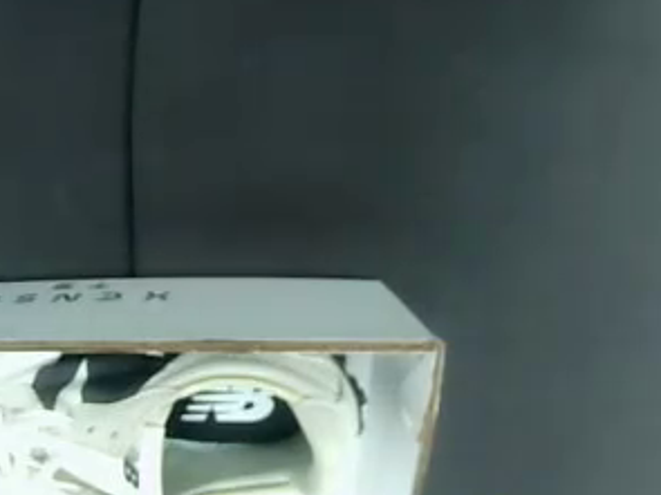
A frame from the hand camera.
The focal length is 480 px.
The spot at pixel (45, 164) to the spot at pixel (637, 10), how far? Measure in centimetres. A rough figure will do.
About 45 cm
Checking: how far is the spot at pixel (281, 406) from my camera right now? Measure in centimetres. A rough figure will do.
About 26 cm
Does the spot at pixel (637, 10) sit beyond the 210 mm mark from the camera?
Yep
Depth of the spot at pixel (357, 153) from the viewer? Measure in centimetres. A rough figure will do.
About 29 cm
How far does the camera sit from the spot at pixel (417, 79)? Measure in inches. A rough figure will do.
About 11 in
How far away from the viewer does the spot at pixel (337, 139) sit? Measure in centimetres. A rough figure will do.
About 28 cm
